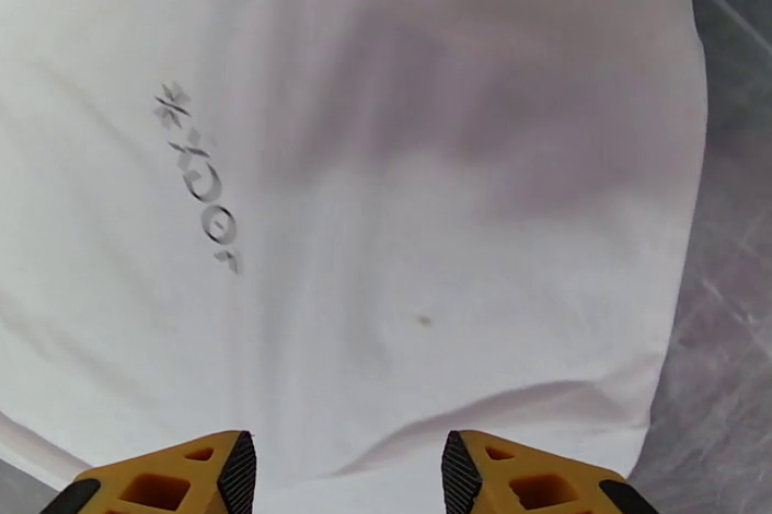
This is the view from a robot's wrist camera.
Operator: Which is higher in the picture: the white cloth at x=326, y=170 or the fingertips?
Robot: the white cloth at x=326, y=170
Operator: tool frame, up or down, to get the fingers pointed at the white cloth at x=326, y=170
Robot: up
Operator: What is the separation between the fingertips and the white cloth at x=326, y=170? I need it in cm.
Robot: ~9.5 centimeters
